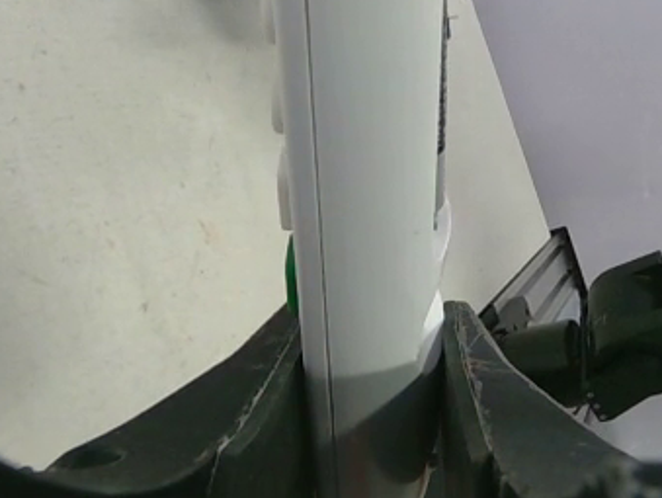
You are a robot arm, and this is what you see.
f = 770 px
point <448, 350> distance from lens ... 114mm
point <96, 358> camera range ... 273mm
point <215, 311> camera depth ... 329mm
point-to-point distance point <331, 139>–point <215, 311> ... 250mm
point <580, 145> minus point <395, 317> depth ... 685mm
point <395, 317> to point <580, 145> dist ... 740mm
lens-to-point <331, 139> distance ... 86mm
